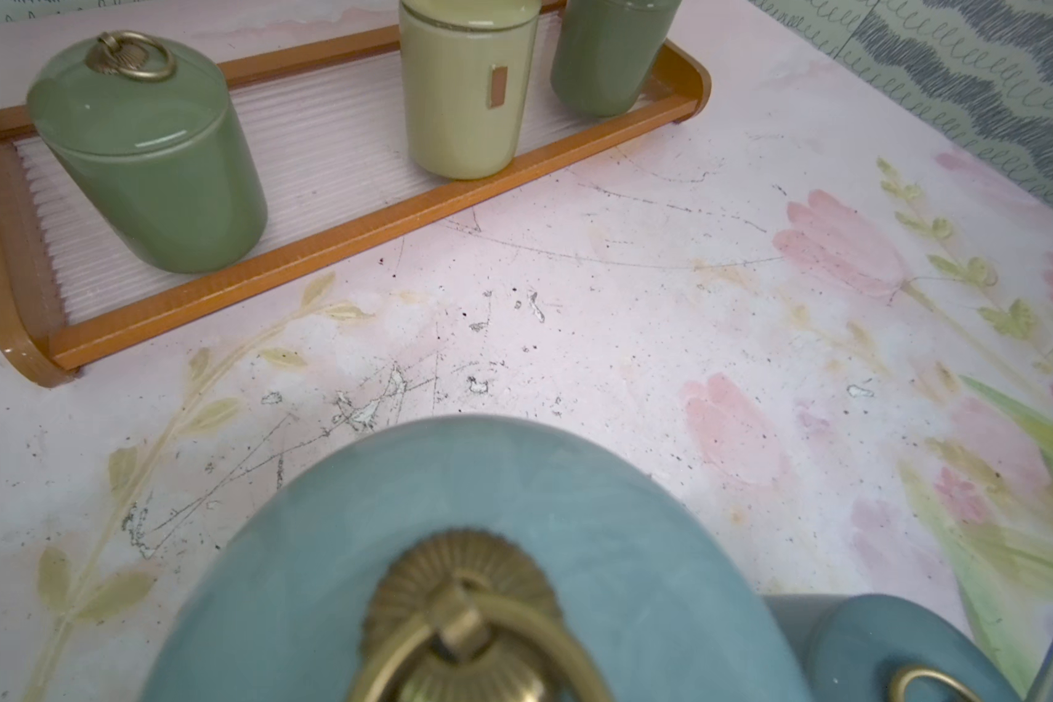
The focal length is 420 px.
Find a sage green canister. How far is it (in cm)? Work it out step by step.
Location: (130, 109)
Edge pixels: (90, 200), (228, 95)
Size in pixels = sqrt((228 - 90)^2 + (200 - 95)^2) = 173 px
Actual size ≈ 7.3 cm
Distance from the camera = focal length * actual size / size in pixels = 420 * 7.3 / 173 = 17.7 cm
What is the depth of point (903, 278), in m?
0.32
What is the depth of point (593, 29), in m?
0.28
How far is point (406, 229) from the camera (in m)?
0.26
